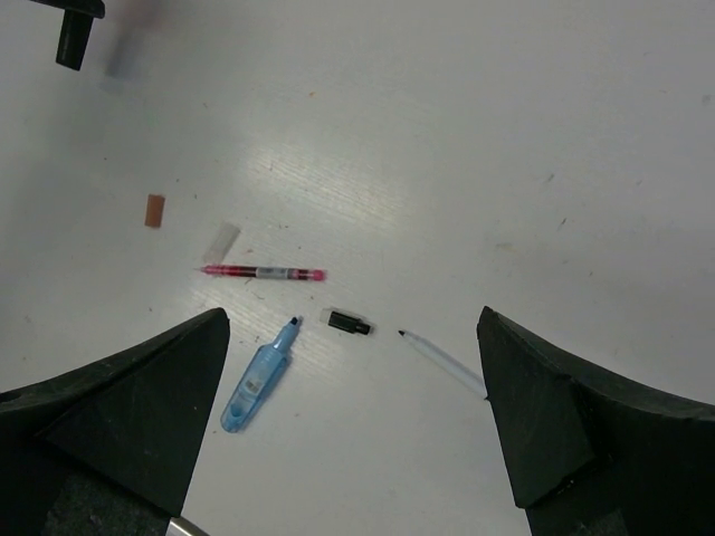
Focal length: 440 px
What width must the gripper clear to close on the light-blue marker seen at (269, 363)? roughly 1.1 in
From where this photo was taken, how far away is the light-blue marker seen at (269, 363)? roughly 14.7 in
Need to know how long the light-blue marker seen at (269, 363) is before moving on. roughly 4.6 in
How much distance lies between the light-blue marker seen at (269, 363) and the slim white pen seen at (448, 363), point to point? roughly 5.9 in
